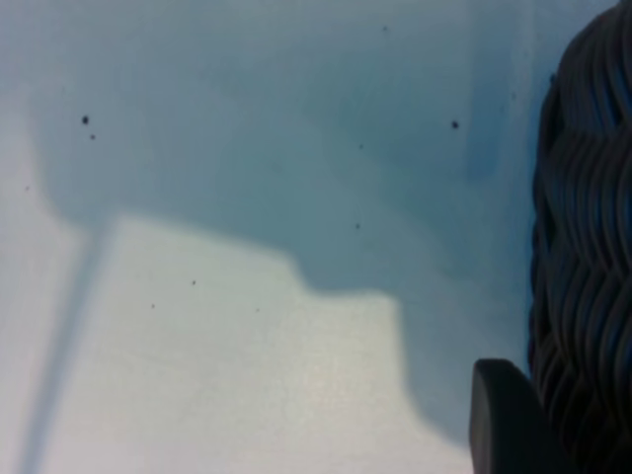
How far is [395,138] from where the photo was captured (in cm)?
14.7

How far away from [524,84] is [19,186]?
0.480 ft

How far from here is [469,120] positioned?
146mm

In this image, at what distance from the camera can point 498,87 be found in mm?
144

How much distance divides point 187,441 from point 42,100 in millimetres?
114

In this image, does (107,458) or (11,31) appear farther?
(107,458)

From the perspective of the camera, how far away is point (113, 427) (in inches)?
6.58

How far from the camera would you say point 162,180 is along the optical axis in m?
0.148

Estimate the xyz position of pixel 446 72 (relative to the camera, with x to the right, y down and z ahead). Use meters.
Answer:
(0.035, -0.042, 0.143)

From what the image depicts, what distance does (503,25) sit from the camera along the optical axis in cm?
14.1

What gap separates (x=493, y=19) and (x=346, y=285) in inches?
3.40

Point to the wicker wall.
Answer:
(583,247)

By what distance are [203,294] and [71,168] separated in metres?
0.052

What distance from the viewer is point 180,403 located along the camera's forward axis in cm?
16.6

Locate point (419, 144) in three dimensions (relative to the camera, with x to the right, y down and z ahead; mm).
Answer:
(28, -23, 148)

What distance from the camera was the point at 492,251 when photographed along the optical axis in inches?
6.15
